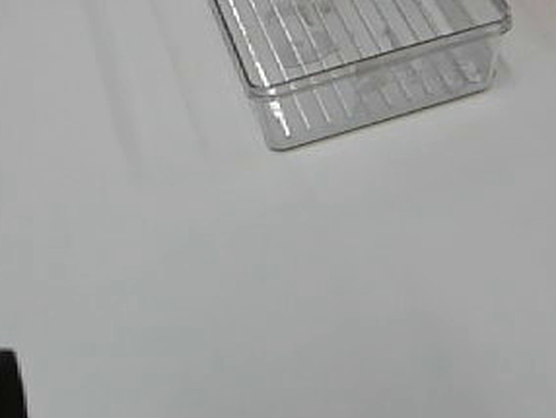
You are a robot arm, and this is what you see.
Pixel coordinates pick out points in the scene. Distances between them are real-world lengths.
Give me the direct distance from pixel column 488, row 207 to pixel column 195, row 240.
approximately 13.7 centimeters

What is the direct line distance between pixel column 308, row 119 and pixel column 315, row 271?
approximately 8.0 centimeters

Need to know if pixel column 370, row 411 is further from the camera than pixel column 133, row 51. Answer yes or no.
no

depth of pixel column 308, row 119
approximately 46.5 centimeters

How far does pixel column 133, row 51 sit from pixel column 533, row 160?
approximately 22.5 centimeters

